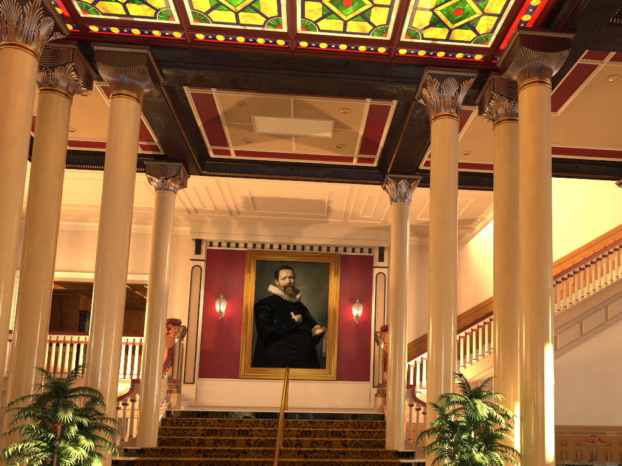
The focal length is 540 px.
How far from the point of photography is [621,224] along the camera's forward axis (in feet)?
50.8

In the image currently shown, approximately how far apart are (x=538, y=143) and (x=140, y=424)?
7.34 meters

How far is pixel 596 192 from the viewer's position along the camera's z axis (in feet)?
51.7

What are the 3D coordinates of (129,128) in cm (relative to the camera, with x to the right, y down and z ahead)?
(-215, -119, 694)

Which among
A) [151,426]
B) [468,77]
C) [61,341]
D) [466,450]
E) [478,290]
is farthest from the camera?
[478,290]

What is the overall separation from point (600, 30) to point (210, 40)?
4.55 m

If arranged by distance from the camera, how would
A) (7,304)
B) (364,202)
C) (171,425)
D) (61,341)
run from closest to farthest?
(7,304)
(171,425)
(61,341)
(364,202)

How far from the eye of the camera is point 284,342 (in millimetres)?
14134

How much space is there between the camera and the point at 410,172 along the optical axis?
10.0 m

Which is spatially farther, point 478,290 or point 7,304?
point 478,290

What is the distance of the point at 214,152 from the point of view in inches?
410

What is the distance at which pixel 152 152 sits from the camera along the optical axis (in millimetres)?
10522

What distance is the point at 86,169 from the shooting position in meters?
10.7

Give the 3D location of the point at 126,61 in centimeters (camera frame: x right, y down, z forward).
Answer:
(-217, -196, 700)

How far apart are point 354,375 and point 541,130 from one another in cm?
933

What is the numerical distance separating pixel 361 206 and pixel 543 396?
8.28 m

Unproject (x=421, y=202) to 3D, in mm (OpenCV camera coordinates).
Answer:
(2538, -688, 12660)

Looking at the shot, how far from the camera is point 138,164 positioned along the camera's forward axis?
10664 mm

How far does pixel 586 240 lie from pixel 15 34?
14.4 m

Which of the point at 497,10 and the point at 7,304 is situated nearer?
the point at 7,304

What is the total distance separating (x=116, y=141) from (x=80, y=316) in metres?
11.7

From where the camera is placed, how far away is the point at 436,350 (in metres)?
6.18

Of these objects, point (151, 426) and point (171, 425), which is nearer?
point (151, 426)
